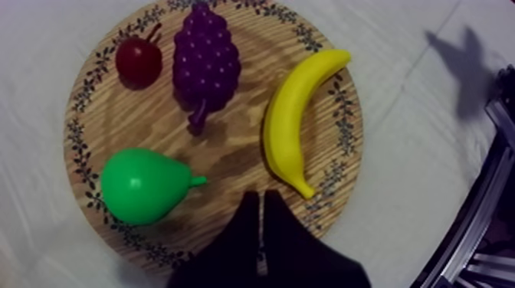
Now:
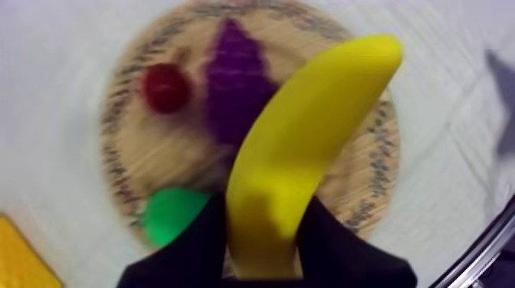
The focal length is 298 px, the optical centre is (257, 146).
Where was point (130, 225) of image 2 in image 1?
[89, 205]
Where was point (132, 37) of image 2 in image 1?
[111, 28]
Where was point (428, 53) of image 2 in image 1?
[373, 33]
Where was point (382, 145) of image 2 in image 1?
[343, 105]
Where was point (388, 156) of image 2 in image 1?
[351, 115]
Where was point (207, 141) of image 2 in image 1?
[174, 112]
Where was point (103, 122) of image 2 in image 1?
[75, 98]
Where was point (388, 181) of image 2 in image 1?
[356, 138]
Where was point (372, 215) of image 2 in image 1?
[345, 175]
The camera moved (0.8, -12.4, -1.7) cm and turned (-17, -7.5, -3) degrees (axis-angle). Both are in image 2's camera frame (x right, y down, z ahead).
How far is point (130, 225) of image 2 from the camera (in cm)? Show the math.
In image 1: (89, 205)
Lens distortion: too large to triangulate
Depth ≈ 31.7 cm
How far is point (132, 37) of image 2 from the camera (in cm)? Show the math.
In image 1: (111, 28)
Lens distortion: too large to triangulate
Depth ≈ 29.9 cm
